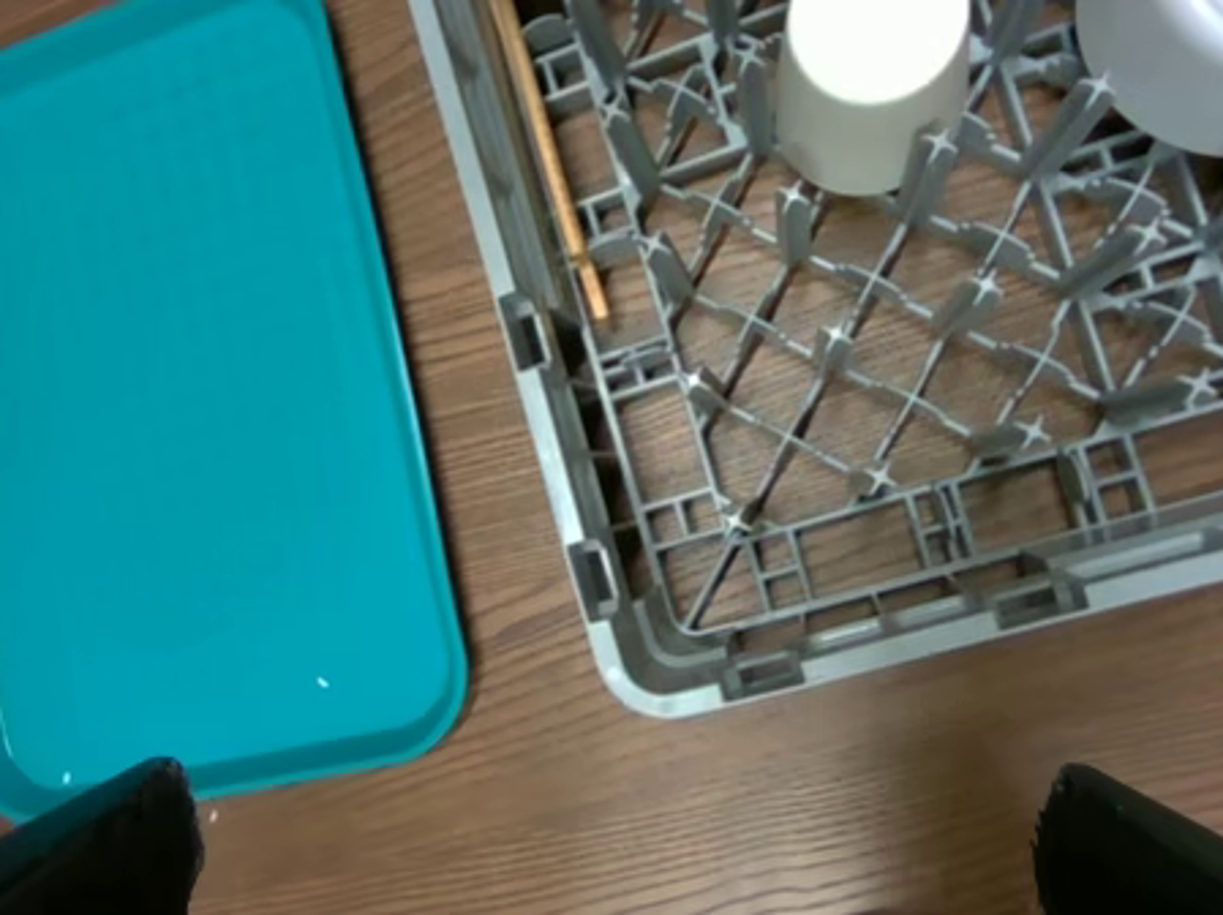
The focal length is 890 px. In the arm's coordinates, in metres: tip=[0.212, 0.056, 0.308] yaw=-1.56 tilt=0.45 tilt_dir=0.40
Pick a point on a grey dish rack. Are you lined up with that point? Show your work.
Grey dish rack: at (1006, 398)
Spot straight below the gripper: (740, 552)
Offset right in the image ≈ 0.114 m
Offset up in the image ≈ 0.068 m
Image right, in the arm's axes = (cos(yaw), sin(yaw)) = (cos(-1.56), sin(-1.56)) = (0.011, -1.000)
Image up, in the arm's axes = (-sin(yaw), cos(yaw)) = (1.000, 0.011)
Move = offset right * image right + offset up * image up = 0.114 * (0.011, -1.000) + 0.068 * (1.000, 0.011) = (0.069, -0.113) m
Target = tip + move = (0.212, 0.056) + (0.069, -0.113) = (0.281, -0.057) m
Length of the move = sqrt(0.069^2 + (-0.113)^2) = 0.132 m
Lined up (within 0.02 m)? 0.132 >= 0.02, so no
